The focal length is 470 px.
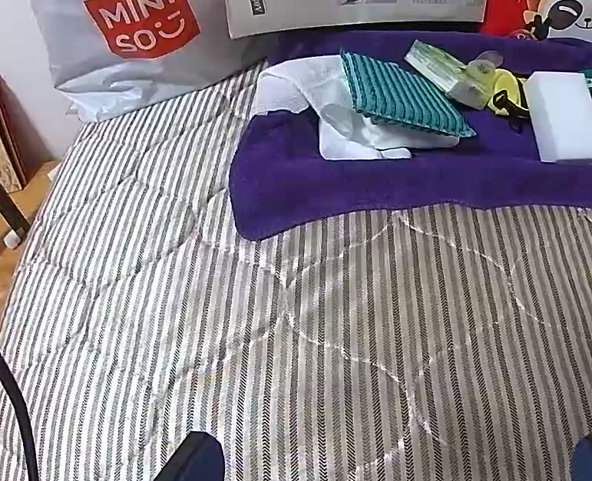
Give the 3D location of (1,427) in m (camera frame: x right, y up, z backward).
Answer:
(-0.226, -0.123, -0.280)

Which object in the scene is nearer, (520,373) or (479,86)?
(520,373)

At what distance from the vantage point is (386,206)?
0.342 metres

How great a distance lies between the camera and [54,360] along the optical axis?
0.307 metres

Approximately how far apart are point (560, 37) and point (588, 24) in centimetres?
3.8

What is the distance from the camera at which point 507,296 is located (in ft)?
0.938

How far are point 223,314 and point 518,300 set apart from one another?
0.643 feet

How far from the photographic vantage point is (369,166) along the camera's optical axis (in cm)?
32.5

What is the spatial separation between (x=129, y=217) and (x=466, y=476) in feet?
1.047

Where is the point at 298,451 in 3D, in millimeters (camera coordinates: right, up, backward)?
(-2, -116, -243)

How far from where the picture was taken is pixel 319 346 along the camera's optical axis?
11.21 inches

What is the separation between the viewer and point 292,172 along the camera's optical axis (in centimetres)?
32.8

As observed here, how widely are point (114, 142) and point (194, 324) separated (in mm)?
245

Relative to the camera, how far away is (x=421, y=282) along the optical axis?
30.2 centimetres

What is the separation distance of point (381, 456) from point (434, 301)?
107mm

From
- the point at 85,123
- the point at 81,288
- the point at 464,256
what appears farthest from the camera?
the point at 85,123

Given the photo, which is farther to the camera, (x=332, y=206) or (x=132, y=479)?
(x=332, y=206)

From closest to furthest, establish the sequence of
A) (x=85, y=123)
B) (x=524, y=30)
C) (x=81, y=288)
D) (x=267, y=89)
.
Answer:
(x=81, y=288) → (x=267, y=89) → (x=524, y=30) → (x=85, y=123)

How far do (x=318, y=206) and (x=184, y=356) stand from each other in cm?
13.9

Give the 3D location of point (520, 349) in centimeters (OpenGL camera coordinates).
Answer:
(13.7, -6.6, -26.1)

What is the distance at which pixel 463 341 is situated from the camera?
271 millimetres

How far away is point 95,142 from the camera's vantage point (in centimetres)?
46.0

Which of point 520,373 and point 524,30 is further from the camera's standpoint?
point 524,30
